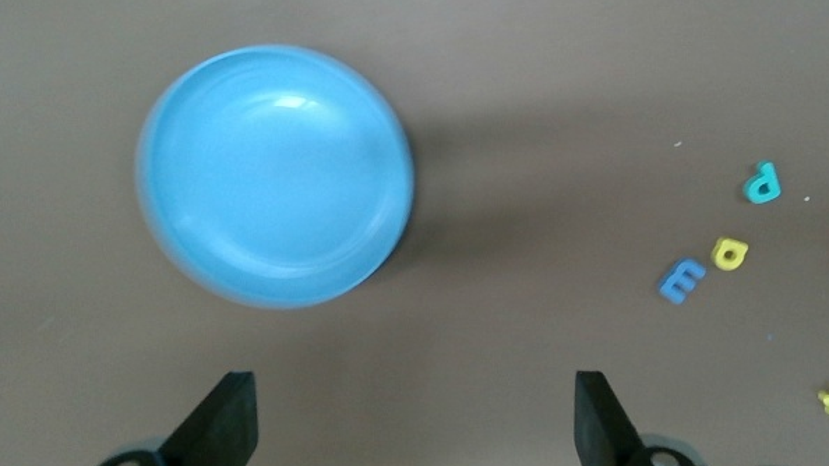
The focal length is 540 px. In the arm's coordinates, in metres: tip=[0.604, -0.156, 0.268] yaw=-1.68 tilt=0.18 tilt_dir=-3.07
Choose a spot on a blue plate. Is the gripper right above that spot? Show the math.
Blue plate: at (274, 162)
Spot straight below the gripper: (426, 168)
Gap right in the image ≈ -0.117 m
Gap up in the image ≈ 0.010 m
Image right, in the arm's axes = (cos(yaw), sin(yaw)) = (cos(-1.68), sin(-1.68)) = (-0.109, -0.994)
Image up, in the arm's axes = (-sin(yaw), cos(yaw)) = (0.994, -0.109)
Move = gap right × image right + gap up × image up = -0.117 × (-0.109, -0.994) + 0.010 × (0.994, -0.109) = (0.023, 0.115) m
Target = tip + move = (0.604, -0.156) + (0.023, 0.115) = (0.627, -0.041) m
Length of the move = √(0.023² + 0.115²) = 0.117 m
Lined up (within 0.02 m)? 0.117 ≥ 0.02, so no
